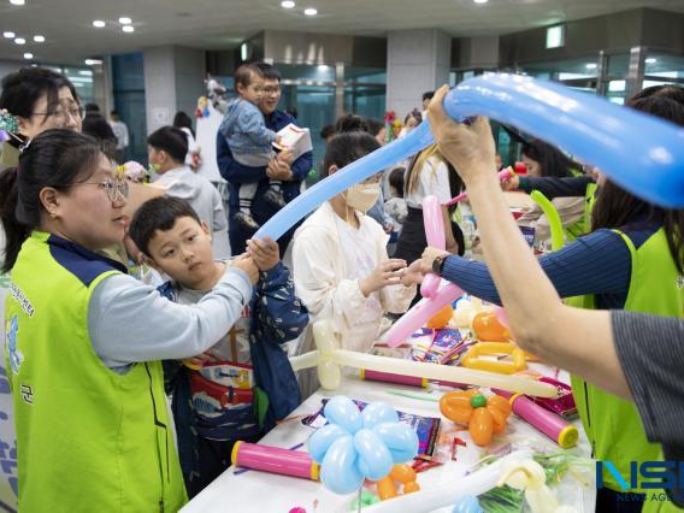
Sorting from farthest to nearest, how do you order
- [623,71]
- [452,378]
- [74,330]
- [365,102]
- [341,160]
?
1. [365,102]
2. [623,71]
3. [341,160]
4. [452,378]
5. [74,330]

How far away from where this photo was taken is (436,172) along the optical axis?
318 centimetres

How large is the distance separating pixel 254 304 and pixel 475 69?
910 cm

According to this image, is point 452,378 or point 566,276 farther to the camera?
point 452,378

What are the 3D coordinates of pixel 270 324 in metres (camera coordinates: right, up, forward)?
(-0.19, -0.19, 1.47)

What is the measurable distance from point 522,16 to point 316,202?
25.1ft

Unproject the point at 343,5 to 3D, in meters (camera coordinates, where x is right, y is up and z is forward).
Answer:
(0.03, 3.37, 7.23)

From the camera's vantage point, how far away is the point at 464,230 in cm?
354

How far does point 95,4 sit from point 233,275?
7.88 meters

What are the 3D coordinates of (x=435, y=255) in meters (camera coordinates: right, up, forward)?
(0.27, 0.00, 1.55)

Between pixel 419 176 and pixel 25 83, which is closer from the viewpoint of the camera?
pixel 25 83

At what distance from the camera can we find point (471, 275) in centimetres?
137

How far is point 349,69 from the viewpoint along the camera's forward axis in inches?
389

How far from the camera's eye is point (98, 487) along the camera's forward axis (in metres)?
1.20

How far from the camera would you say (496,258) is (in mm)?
746

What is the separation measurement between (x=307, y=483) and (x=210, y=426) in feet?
1.22

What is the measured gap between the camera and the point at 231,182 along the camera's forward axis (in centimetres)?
324

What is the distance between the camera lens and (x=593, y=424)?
1.29m

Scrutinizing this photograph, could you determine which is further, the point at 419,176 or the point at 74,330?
the point at 419,176

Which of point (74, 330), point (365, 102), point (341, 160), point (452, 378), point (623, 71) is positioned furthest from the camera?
point (365, 102)

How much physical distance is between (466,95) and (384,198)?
4.25m

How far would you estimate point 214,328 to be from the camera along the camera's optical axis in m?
1.22

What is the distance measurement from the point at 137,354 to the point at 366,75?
31.7 ft
